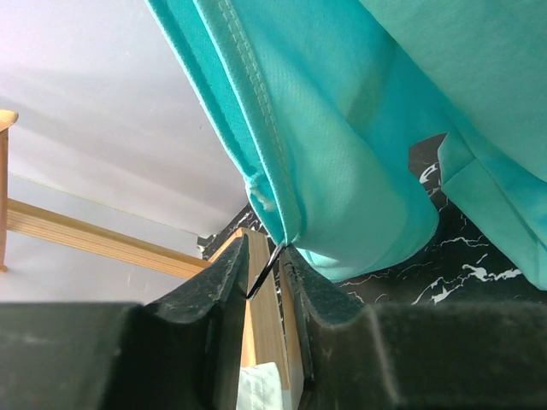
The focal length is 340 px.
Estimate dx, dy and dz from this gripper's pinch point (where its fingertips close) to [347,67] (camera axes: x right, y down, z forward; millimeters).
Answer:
(38, -82, 3)

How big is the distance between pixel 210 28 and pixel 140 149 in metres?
0.540

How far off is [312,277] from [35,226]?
0.466 metres

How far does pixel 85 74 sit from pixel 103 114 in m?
0.071

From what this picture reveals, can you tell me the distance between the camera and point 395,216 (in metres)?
0.190

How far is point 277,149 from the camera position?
12.5 cm

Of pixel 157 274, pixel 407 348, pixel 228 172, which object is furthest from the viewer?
pixel 157 274

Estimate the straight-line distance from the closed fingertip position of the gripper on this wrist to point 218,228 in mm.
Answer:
677

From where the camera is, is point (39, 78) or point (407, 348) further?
point (39, 78)

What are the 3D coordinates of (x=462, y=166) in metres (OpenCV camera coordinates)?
(0.173, -0.035, 0.293)

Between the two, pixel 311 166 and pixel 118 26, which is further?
pixel 118 26

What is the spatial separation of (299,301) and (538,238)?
0.236 metres

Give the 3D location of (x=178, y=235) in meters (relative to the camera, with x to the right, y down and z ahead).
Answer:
(-0.213, 0.067, 0.803)

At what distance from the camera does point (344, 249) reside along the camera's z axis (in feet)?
0.569

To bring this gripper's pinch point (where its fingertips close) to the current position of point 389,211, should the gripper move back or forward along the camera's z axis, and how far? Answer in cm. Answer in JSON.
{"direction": "forward", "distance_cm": 3.2}

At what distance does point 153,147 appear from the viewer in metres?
0.599

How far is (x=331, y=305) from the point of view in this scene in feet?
0.258

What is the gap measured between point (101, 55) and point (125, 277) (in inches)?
16.22

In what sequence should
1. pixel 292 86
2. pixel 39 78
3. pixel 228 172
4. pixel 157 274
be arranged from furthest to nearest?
pixel 157 274 > pixel 228 172 > pixel 39 78 > pixel 292 86

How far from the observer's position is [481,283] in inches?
10.80

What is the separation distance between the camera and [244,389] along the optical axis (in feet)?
0.717

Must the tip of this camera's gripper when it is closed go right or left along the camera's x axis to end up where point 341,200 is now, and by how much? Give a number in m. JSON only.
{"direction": "right", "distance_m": 0.034}

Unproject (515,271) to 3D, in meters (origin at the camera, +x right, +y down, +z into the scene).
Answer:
(0.193, 0.050, 0.258)

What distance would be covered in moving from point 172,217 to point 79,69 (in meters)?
0.371

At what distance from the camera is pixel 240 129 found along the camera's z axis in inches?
4.92

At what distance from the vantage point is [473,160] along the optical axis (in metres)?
0.283

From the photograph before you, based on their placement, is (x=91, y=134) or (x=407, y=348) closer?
(x=407, y=348)
